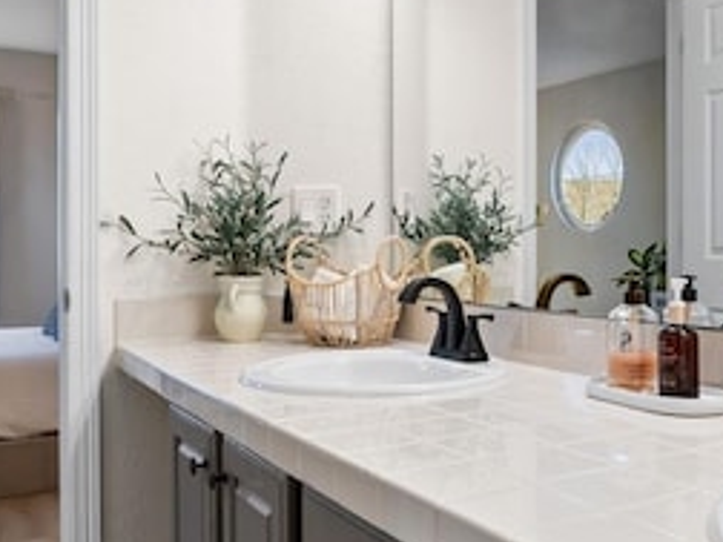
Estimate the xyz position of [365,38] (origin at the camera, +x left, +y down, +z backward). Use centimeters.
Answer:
(-2, -63, -239)

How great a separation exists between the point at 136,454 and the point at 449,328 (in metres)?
0.94

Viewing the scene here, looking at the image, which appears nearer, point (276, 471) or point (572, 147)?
point (276, 471)

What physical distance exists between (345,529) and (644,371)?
50 cm

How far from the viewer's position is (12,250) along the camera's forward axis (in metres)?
6.35

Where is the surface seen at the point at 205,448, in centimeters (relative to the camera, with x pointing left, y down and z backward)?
(25, 30, -156)

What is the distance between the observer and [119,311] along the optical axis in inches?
88.5

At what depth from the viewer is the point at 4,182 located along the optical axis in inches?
248

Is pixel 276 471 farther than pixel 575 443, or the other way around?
pixel 276 471

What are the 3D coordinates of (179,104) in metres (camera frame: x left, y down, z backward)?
(0.43, -0.42, -2.29)

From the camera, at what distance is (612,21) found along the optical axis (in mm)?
1448

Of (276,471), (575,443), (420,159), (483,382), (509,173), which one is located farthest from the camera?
(420,159)

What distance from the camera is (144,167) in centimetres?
226

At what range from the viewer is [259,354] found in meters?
2.01

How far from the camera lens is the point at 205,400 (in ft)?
4.96

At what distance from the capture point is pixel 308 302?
6.82 ft

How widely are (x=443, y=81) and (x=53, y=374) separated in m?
2.58

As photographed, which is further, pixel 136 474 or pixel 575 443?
pixel 136 474

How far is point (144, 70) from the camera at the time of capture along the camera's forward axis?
88.6 inches

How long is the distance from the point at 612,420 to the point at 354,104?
145cm

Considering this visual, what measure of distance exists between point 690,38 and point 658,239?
0.32 meters

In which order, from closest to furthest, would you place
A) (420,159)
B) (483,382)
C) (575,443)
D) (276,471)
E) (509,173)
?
(575,443) < (276,471) < (483,382) < (509,173) < (420,159)

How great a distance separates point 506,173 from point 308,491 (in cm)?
93
